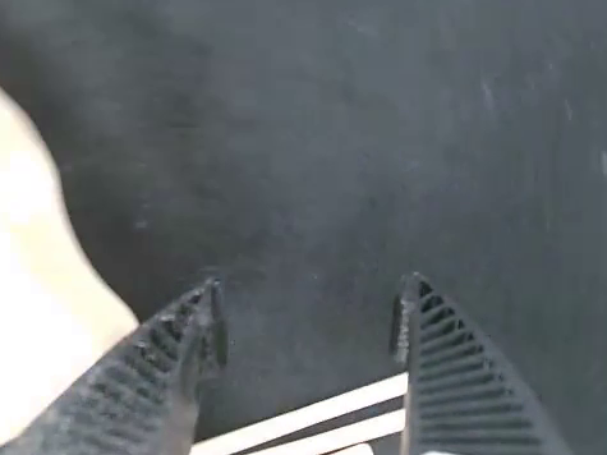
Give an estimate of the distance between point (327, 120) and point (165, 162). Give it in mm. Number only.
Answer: 56
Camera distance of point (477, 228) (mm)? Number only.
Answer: 201
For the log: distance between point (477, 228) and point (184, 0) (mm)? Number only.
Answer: 124
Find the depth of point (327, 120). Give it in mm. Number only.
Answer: 195
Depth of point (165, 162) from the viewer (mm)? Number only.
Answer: 186
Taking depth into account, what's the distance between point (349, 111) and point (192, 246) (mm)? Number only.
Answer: 69
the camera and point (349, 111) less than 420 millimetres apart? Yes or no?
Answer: yes
